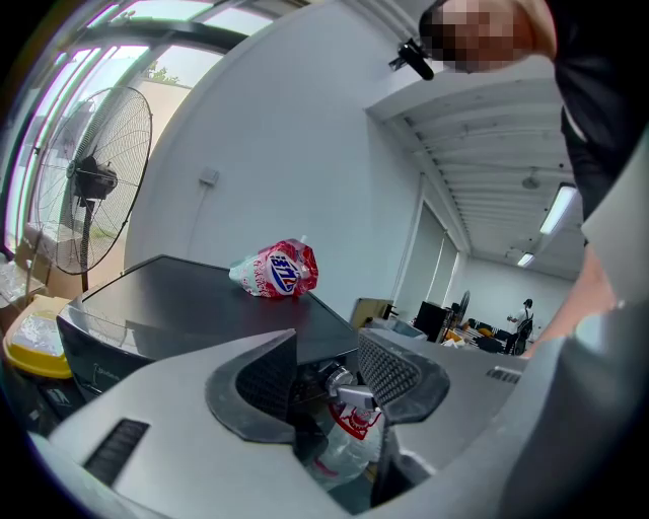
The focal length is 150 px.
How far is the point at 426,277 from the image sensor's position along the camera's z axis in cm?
272.9

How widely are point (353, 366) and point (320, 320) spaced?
145 millimetres

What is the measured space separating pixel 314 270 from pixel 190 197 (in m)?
0.778

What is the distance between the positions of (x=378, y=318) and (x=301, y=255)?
143.4cm

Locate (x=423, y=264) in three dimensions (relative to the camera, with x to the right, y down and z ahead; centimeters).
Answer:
(174.2, 10.2, 252.4)

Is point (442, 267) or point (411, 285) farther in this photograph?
point (442, 267)

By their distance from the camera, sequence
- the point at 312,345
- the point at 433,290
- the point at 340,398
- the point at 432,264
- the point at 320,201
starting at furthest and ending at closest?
the point at 433,290 → the point at 432,264 → the point at 320,201 → the point at 312,345 → the point at 340,398

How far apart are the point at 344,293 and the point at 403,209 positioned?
46.20 inches

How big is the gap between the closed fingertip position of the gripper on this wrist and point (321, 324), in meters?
0.290

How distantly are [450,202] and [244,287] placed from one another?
128.56 inches

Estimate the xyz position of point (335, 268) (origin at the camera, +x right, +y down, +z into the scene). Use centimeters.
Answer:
(5.9, 7.7, 120.8)

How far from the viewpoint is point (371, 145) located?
1190mm

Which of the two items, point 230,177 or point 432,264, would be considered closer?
point 230,177

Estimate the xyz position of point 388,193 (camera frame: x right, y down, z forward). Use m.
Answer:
(0.620, -0.666, 1.422)

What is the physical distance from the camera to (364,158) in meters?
1.174

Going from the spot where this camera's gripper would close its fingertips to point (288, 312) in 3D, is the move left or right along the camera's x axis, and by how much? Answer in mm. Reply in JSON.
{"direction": "left", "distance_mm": 112}

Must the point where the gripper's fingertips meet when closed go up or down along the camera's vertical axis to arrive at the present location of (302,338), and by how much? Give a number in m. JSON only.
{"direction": "down", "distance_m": 0.110}

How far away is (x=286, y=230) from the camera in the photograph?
0.944m

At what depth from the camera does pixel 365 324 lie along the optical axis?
5.040 feet

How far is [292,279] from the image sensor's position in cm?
46.2

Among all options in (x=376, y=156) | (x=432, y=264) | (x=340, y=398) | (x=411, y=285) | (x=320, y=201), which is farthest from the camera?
(x=432, y=264)

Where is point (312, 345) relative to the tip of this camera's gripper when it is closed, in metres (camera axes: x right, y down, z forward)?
(-0.037, 0.117, 0.165)

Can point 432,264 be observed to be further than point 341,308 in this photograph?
Yes

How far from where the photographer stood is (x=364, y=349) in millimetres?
89

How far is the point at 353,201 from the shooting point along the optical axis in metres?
1.189

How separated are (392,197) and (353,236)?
0.693m

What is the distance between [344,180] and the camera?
1106 mm
